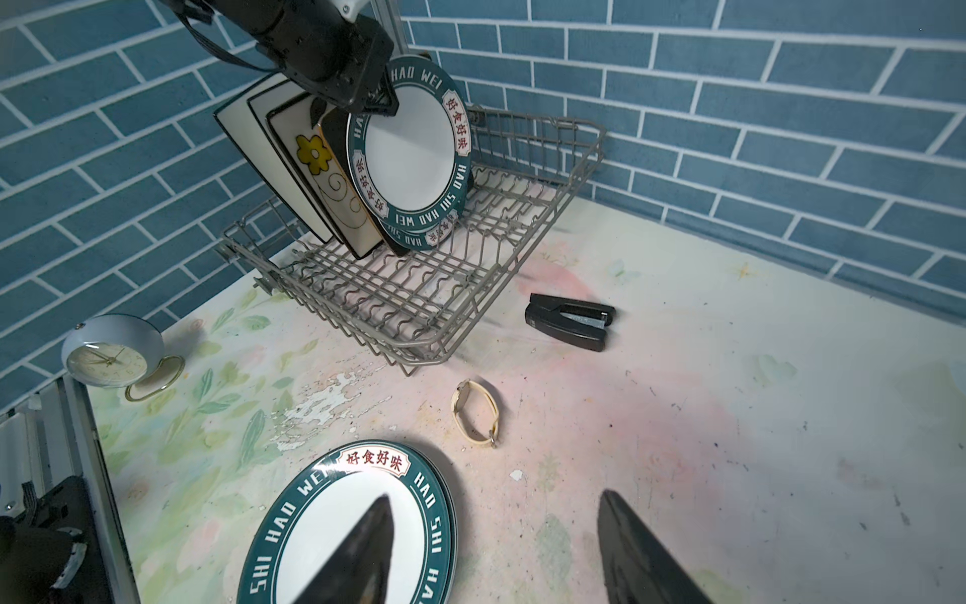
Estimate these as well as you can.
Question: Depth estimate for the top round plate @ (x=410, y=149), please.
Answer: 42.0 centimeters.

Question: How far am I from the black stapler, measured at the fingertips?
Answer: 32.0 centimeters.

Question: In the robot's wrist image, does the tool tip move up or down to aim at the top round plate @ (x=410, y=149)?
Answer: Up.

